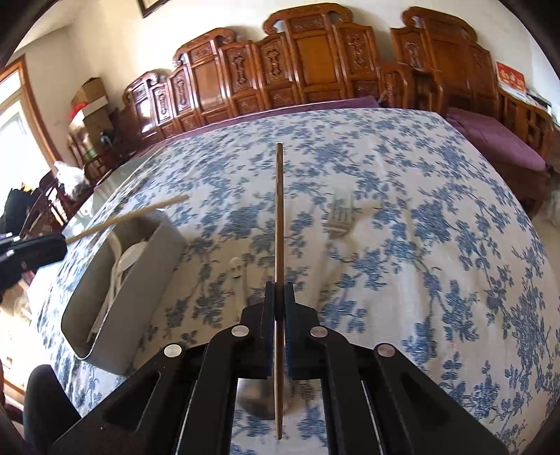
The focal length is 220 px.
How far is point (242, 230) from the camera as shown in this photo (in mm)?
261

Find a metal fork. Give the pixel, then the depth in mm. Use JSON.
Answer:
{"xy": [339, 217], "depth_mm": 237}

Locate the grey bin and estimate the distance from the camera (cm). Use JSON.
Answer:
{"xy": [139, 280], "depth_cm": 19.0}

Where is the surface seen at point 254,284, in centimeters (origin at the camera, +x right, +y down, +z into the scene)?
(-2.3, 4.6, 20.4)

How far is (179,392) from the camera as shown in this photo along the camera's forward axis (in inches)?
2.03

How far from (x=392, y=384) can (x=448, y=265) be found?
17.0 centimetres

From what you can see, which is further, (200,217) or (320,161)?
(320,161)

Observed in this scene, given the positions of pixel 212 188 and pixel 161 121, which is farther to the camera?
pixel 161 121

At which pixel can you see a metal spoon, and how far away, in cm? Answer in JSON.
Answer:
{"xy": [255, 398], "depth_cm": 12.9}

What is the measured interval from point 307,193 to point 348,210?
64 mm

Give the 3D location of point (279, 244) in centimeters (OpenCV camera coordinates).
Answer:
(0.1, 0.5, 13.5)

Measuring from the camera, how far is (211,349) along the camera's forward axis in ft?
0.217

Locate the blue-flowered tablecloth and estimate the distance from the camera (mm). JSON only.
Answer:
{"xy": [420, 245], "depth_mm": 184}

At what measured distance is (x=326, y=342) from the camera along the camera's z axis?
0.239ft

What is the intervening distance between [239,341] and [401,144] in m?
0.404

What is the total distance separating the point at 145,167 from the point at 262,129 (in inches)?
16.85

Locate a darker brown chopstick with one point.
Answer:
(279, 210)

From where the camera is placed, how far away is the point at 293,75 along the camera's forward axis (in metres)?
0.972

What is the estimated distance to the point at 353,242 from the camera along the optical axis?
20.9cm

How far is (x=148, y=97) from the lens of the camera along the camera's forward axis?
125.3 centimetres

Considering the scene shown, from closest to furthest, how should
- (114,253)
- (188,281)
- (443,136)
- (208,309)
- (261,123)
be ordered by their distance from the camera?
(208,309), (188,281), (114,253), (443,136), (261,123)

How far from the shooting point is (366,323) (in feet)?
0.496
